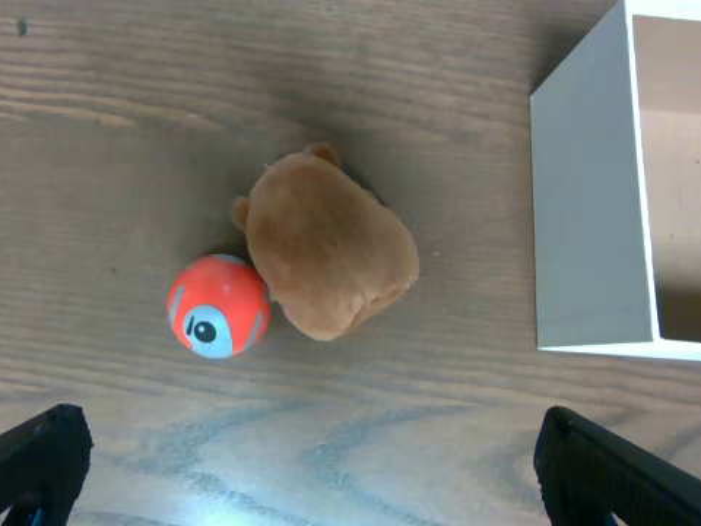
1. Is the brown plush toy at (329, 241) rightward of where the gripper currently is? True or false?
true
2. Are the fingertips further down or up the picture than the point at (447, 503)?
up
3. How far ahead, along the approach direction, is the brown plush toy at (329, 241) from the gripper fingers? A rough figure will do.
14 cm
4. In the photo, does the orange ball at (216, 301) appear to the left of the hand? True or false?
true
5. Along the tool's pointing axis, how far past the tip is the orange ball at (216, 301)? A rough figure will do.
15 cm
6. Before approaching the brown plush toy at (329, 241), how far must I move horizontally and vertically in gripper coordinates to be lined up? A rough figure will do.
right: 1 cm, then down: 2 cm
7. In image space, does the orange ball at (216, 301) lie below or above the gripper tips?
above
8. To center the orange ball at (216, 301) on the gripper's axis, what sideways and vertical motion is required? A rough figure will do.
left: 5 cm, then down: 6 cm
